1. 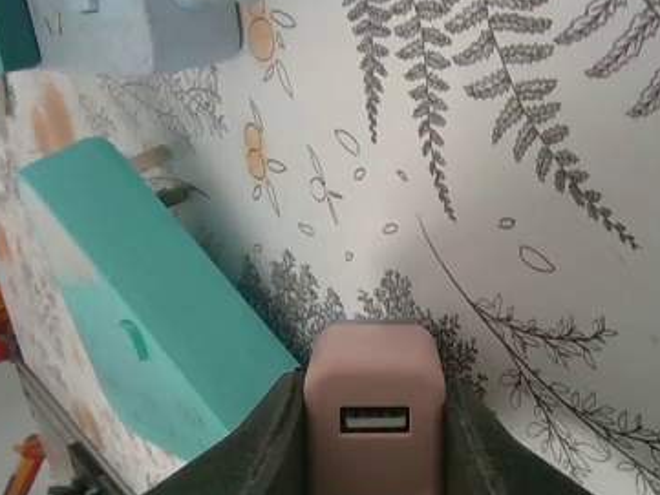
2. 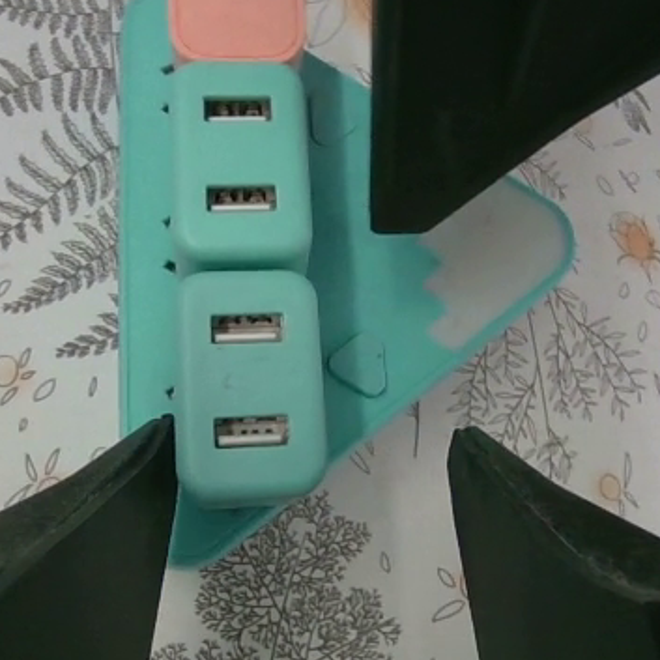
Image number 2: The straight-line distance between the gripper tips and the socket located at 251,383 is 1.2 inches.
